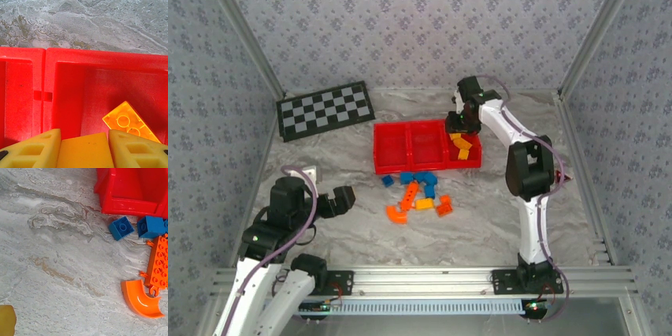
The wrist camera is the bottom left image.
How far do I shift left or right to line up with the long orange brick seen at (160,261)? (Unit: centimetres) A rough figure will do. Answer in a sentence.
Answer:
With respect to the gripper tips, the lateral displacement of the long orange brick seen at (160,261) is 9 cm right.
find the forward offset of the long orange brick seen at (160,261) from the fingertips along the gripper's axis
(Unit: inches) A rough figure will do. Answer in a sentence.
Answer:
The along-axis distance from the fingertips to the long orange brick seen at (160,261) works out to 9 in.
